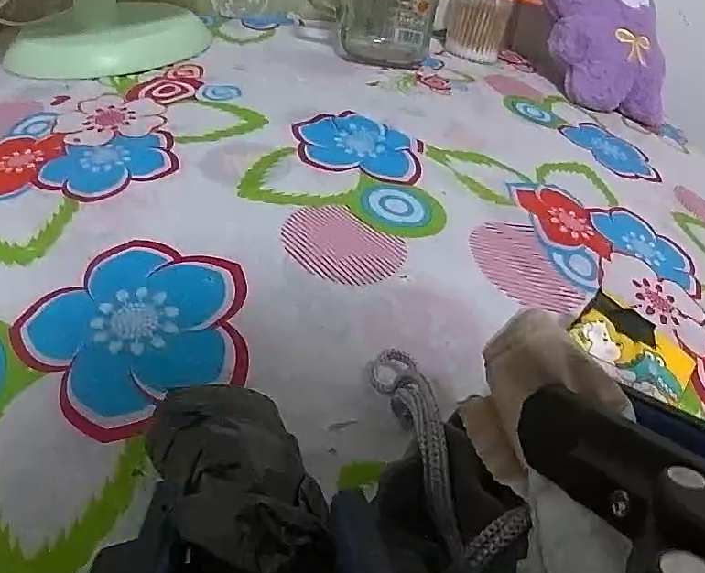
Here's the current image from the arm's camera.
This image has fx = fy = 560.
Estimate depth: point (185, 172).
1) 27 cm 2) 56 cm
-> 1) 27 cm
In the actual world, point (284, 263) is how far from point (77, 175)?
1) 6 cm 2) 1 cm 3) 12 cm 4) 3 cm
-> 3) 12 cm
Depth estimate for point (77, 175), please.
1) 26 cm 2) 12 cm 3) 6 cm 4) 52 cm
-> 1) 26 cm
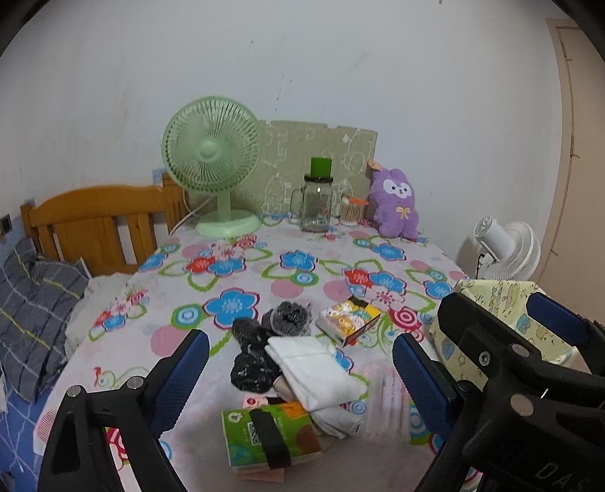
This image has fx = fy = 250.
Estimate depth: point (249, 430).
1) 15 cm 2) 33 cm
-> 1) 15 cm
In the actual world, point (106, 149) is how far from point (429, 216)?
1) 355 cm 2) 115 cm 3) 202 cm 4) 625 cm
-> 2) 115 cm
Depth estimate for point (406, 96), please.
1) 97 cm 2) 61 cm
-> 2) 61 cm
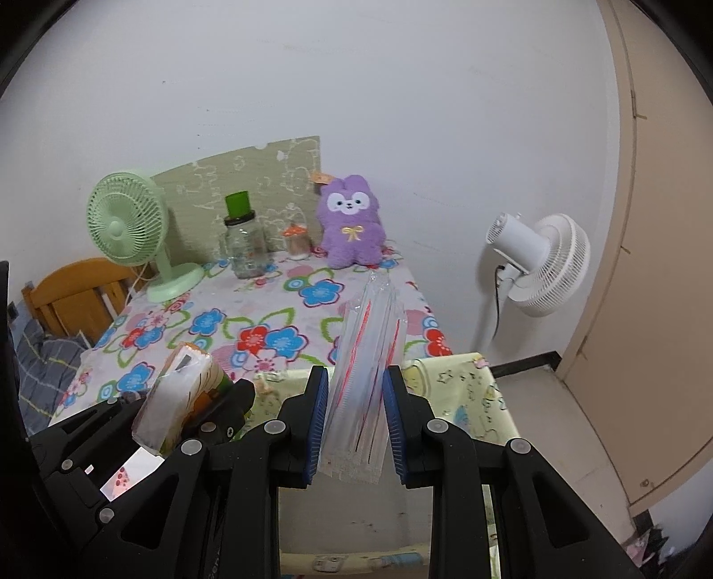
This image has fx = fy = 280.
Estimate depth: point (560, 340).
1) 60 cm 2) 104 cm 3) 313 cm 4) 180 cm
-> 2) 104 cm
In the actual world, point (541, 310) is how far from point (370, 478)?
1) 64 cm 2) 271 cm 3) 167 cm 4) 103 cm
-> 1) 64 cm
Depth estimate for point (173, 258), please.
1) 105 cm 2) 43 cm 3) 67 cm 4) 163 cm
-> 3) 67 cm
